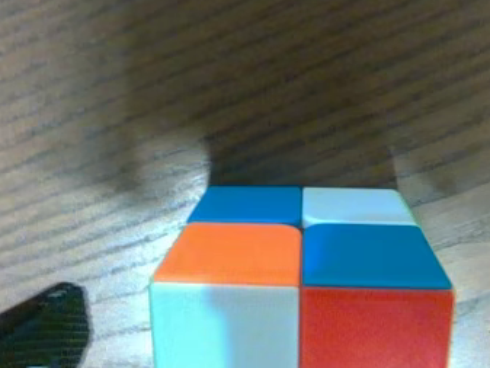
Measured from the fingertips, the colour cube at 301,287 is 26 millimetres away.
